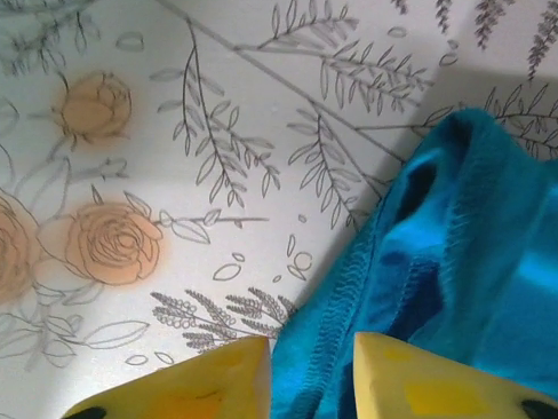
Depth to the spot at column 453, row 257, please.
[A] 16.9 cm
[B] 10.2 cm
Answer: B
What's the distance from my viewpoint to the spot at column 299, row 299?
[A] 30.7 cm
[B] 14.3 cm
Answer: B
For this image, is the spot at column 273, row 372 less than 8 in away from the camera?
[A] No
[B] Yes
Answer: B
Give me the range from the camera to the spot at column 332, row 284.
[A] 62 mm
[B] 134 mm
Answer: B
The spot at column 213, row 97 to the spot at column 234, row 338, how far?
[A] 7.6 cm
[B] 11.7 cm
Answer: A
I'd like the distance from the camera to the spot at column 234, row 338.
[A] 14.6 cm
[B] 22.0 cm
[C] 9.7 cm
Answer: A
